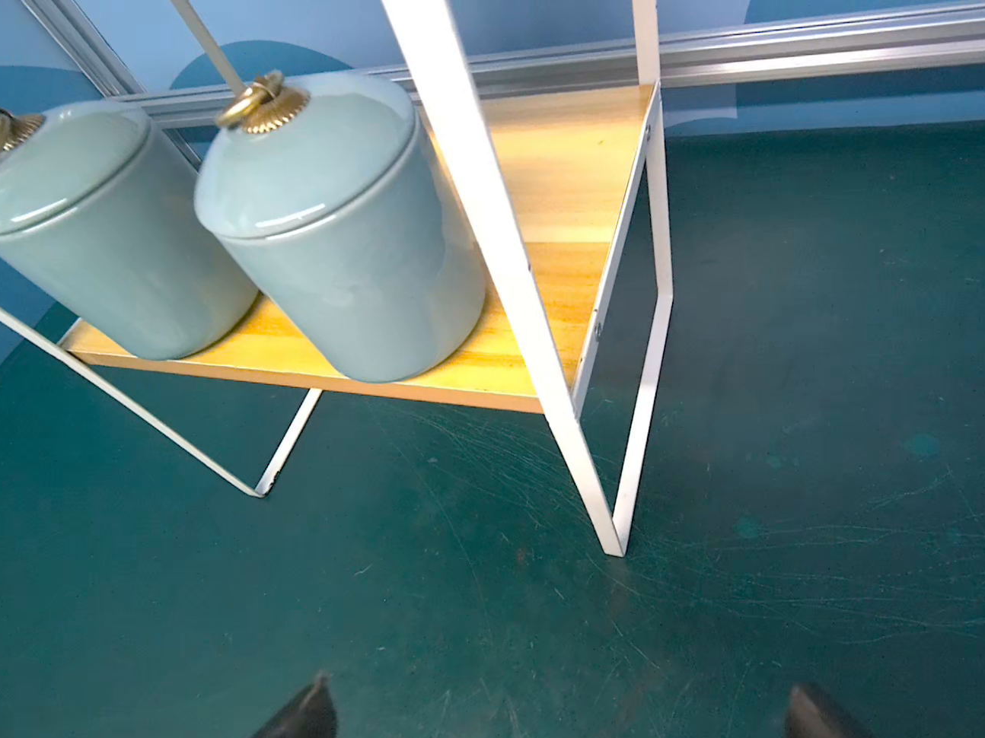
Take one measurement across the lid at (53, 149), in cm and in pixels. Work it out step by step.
Actual size ≈ 4.1 cm
Edges: (50, 109), (58, 212)
Size in the image = √((58 - 50)² + (212 - 109)²) = 103 px
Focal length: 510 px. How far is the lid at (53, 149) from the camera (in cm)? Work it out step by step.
Distance from the camera = focal length × actual size / size in the image = 510 × 4.1 / 103 = 20.3 cm
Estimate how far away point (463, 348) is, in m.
0.213
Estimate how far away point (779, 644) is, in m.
0.282
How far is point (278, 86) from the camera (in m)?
0.163
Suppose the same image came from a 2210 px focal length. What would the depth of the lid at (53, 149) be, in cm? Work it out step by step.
Distance from the camera = focal length × actual size / size in the image = 2210 × 4.1 / 103 = 88.0 cm
